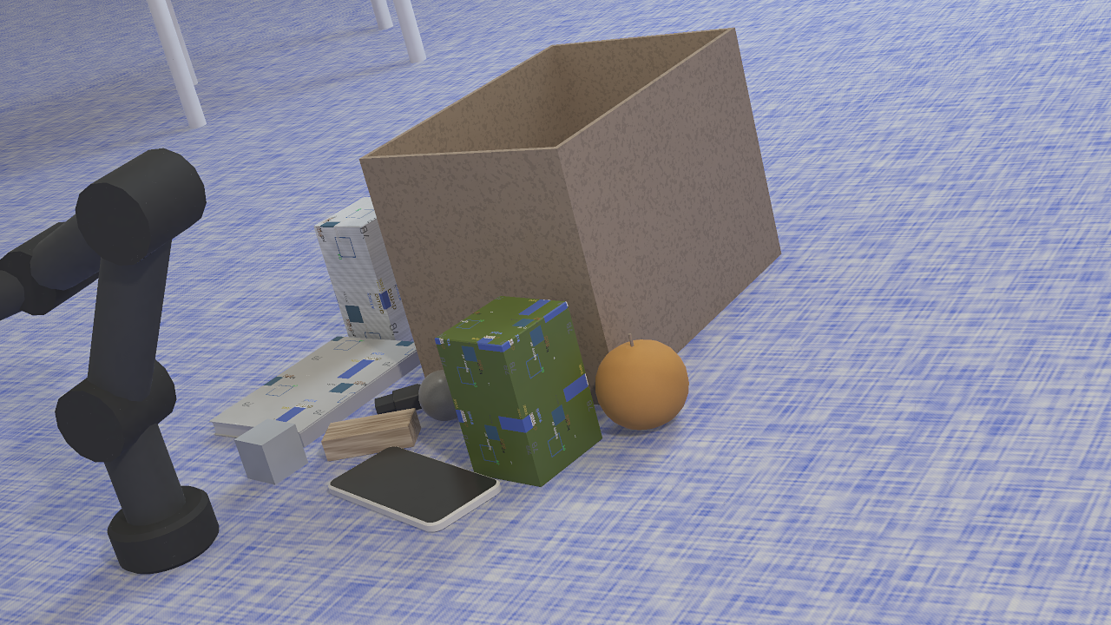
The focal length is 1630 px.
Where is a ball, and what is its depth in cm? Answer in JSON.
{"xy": [437, 397], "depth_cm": 133.5}
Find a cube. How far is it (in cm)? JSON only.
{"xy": [271, 451], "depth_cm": 132.0}
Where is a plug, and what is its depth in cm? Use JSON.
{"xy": [398, 400], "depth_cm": 138.9}
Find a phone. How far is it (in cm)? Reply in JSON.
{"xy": [415, 489], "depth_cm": 123.8}
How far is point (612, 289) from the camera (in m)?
1.289
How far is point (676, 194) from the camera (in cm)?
136.7
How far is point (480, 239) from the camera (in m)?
1.306
